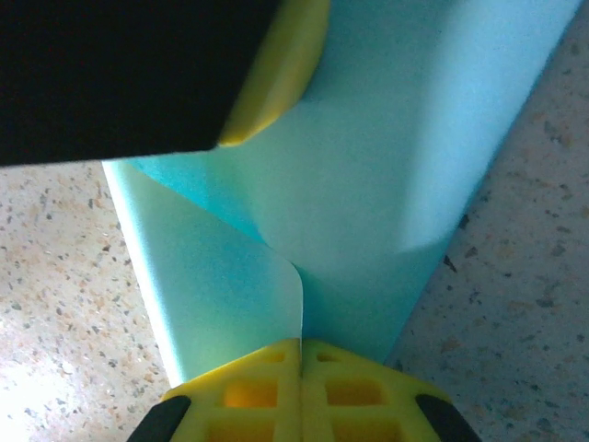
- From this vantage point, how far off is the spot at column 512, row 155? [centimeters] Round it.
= 8
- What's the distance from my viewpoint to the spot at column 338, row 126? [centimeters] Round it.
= 9
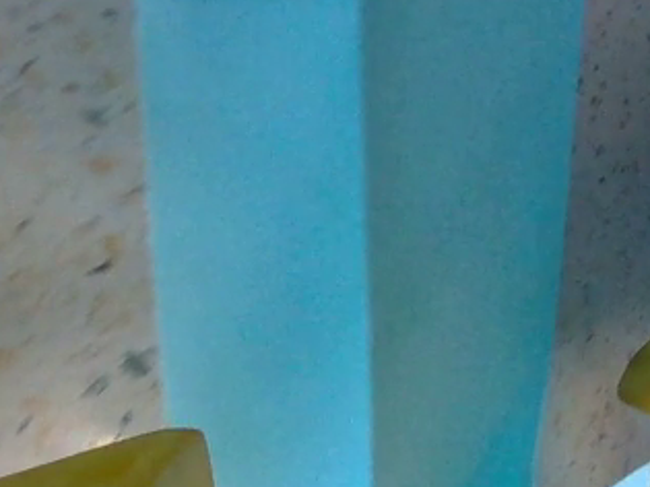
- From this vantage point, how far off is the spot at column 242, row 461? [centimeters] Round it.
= 14
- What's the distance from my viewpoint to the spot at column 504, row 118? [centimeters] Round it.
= 15
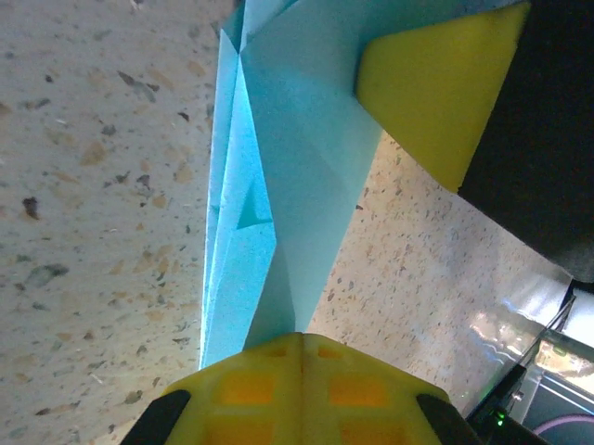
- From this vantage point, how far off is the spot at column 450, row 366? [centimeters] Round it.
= 23
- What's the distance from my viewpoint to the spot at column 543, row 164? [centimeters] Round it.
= 7
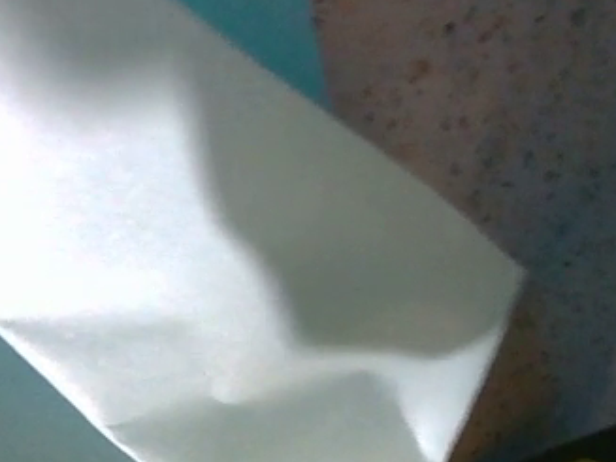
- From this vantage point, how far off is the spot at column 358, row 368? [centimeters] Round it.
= 11
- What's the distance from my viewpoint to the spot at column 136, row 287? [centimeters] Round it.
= 9
